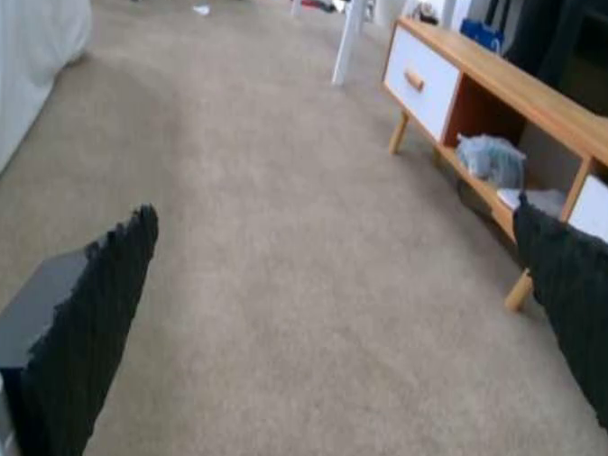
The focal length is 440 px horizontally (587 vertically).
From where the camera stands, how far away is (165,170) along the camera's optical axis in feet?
4.031

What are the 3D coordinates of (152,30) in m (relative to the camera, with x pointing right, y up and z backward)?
(-0.731, 0.718, -2.102)

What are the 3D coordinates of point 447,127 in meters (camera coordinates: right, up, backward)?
(0.454, 0.238, -1.375)

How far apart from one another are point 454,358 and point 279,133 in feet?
2.970

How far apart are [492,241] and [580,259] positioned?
140.5 centimetres

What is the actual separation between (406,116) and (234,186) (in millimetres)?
767

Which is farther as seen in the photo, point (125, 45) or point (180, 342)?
point (125, 45)

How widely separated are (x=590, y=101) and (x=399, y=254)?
0.694 m

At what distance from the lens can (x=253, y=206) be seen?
120.6 centimetres

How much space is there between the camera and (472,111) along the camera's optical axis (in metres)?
1.368

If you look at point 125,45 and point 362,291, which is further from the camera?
point 125,45

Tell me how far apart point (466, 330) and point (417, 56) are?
81.7cm

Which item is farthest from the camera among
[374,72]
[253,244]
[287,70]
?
[374,72]

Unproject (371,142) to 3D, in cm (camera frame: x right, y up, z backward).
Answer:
(27.1, 25.7, -175.5)

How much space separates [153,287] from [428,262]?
28.61 inches

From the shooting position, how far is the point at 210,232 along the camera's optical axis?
3.537 ft

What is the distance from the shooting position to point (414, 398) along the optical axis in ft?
2.795

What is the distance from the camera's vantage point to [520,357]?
40.10 inches

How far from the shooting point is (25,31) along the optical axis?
3.932ft

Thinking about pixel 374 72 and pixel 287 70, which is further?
pixel 374 72

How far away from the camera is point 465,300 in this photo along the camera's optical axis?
3.714ft

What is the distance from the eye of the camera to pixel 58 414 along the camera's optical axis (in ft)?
0.247

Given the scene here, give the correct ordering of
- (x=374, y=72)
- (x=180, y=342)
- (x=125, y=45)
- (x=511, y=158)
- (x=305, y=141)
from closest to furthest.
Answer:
(x=180, y=342), (x=511, y=158), (x=305, y=141), (x=125, y=45), (x=374, y=72)
